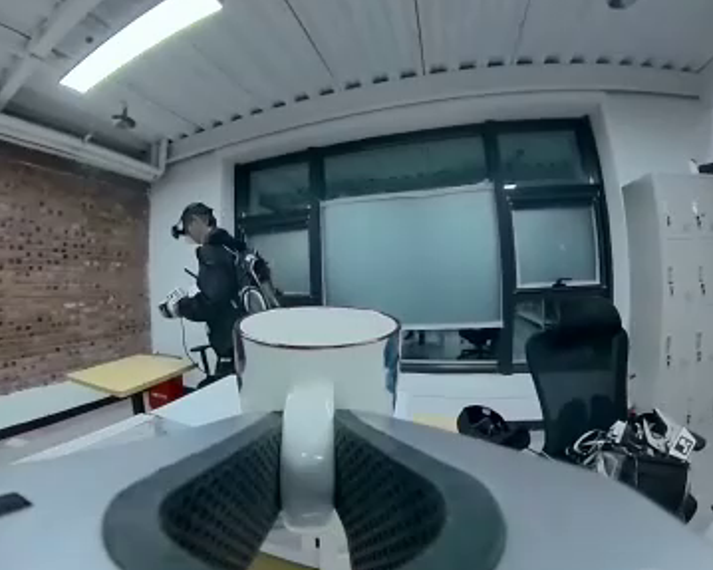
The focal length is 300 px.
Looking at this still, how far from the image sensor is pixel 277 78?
2.080 m

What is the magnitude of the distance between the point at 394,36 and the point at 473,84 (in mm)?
825

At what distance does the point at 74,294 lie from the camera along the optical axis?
215.2cm

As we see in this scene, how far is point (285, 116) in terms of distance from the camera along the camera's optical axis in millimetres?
2513

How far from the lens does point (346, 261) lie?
2.904m

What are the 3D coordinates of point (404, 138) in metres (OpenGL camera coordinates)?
(0.490, 1.410, -2.730)

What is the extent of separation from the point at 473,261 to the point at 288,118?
214.3 centimetres

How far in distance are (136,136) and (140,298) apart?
1866 mm

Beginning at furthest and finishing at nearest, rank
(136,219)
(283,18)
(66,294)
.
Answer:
(136,219) → (66,294) → (283,18)

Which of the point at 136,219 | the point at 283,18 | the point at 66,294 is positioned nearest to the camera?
the point at 283,18

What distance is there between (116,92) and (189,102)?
66.6 centimetres

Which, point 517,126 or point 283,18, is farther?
point 517,126

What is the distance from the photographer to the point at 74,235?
212.3 cm

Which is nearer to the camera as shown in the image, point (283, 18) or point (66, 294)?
point (283, 18)

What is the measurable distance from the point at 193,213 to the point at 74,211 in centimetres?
184.9

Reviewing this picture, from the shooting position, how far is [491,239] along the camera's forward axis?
2611 mm

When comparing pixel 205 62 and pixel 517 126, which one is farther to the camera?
pixel 517 126

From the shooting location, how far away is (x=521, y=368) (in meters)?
2.552

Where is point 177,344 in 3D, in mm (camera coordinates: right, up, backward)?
(-1974, -700, -2989)

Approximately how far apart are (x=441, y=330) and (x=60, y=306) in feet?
11.755

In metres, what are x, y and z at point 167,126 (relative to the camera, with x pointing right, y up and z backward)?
(-1.923, 1.649, -2.488)

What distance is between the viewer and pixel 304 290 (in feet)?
9.760

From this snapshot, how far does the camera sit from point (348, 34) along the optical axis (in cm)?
168.6
